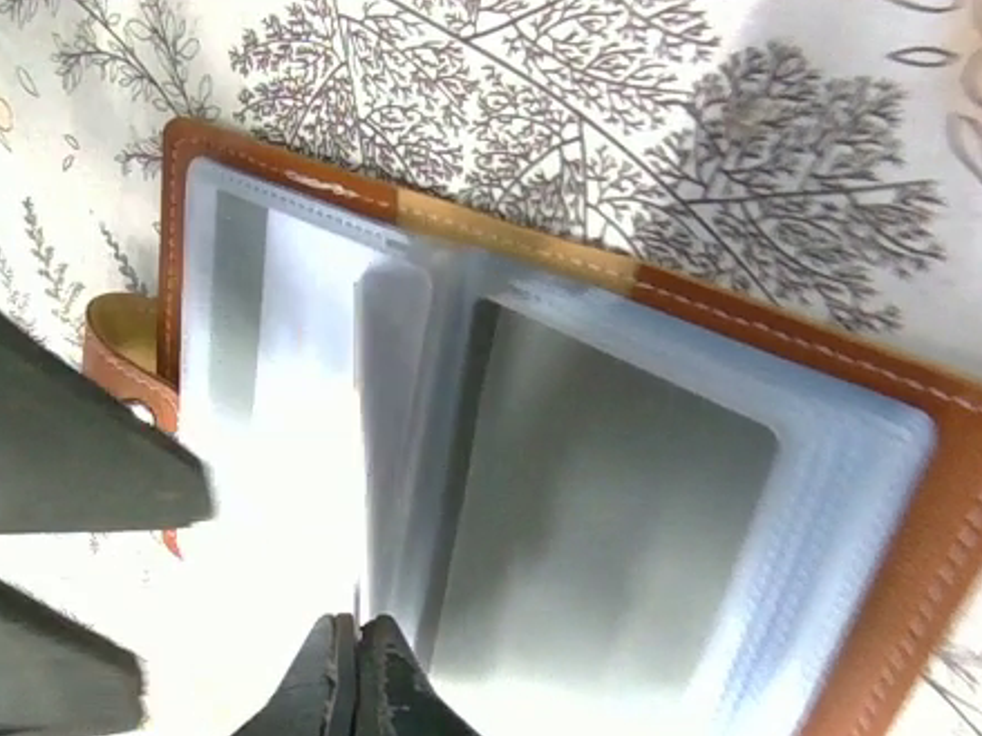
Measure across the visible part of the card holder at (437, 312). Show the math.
Actual size ≈ 16.8 cm
Edge pixels: (88, 348), (933, 645)
Apparent size = √((933 − 88)² + (645 − 348)²) = 896 px
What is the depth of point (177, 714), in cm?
28.3
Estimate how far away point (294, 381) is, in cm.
18.5
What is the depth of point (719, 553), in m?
0.138
